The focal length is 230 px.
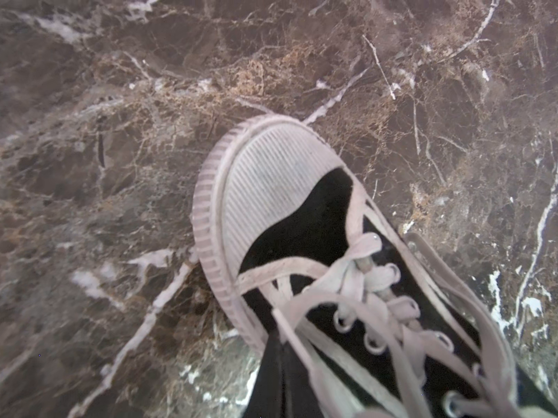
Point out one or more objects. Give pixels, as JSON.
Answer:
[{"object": "off-white laces", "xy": [353, 279]}]

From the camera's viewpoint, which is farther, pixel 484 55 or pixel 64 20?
pixel 484 55

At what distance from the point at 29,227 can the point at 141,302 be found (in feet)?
0.196

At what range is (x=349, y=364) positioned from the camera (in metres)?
0.089

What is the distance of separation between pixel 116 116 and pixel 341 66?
0.513 feet

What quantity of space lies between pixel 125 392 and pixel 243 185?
108 mm

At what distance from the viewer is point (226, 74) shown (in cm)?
14.9

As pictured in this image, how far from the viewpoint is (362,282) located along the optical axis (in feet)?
0.319

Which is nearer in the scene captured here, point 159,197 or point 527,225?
point 159,197

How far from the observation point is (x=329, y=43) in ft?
0.587

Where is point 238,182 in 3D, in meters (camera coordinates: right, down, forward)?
(-0.018, -0.011, 0.102)

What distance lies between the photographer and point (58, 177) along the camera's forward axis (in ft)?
0.377

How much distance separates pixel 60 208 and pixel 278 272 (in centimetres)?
10.9

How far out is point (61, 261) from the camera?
0.364 feet

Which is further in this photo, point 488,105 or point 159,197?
point 488,105

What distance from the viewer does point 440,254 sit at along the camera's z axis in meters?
0.184

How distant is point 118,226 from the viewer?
0.393 feet

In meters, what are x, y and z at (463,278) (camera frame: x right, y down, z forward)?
(0.148, 0.053, 0.188)
